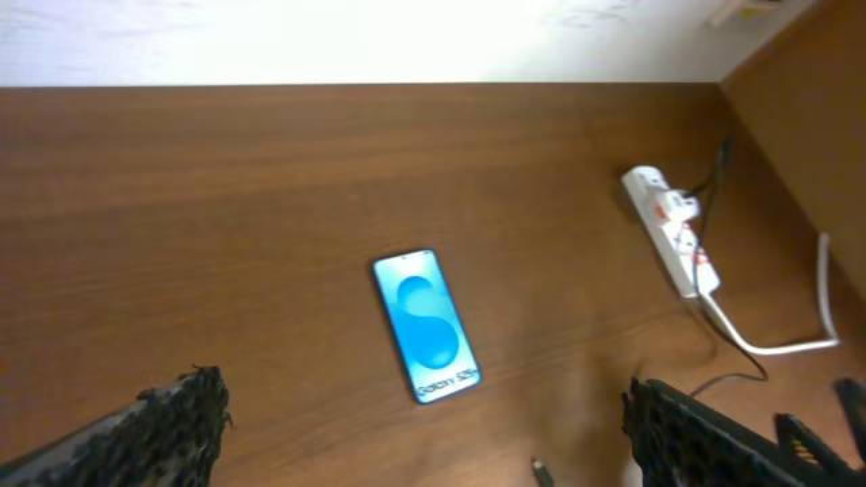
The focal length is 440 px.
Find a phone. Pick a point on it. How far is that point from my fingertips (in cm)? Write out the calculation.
Where the fingertips would meet: at (429, 399), depth ≈ 9.5 cm
Phone: at (443, 371), depth ≈ 45.3 cm
Forward = object depth - fingertip depth = 45.3 - 9.5 = 35.8 cm
Right of the fingertips ≈ 1.0 cm
Down from the fingertips ≈ 9.7 cm
Total distance = √(forward² + right² + down²) = √(35.8² + 1.0² + 9.7²) = 37.1 cm
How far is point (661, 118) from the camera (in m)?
0.798
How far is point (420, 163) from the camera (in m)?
0.569
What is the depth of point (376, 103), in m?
0.586
